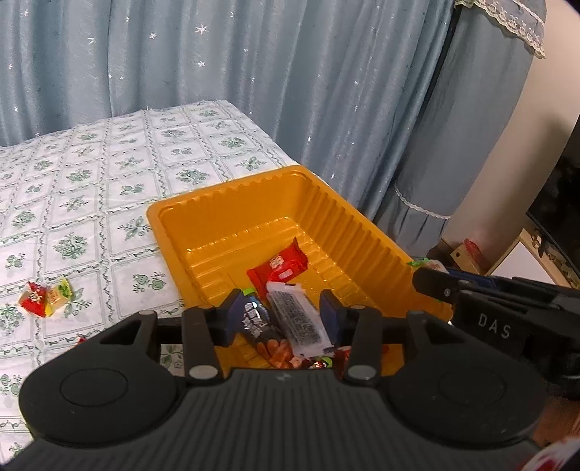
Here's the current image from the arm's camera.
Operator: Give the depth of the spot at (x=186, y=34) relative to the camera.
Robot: Roughly 550 mm.
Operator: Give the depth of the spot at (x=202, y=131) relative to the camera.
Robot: Roughly 540 mm.
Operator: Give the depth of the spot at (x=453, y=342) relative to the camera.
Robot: Roughly 69 mm.
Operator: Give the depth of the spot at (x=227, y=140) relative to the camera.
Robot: Roughly 519 mm.
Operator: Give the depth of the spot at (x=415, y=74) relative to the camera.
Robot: Roughly 965 mm.
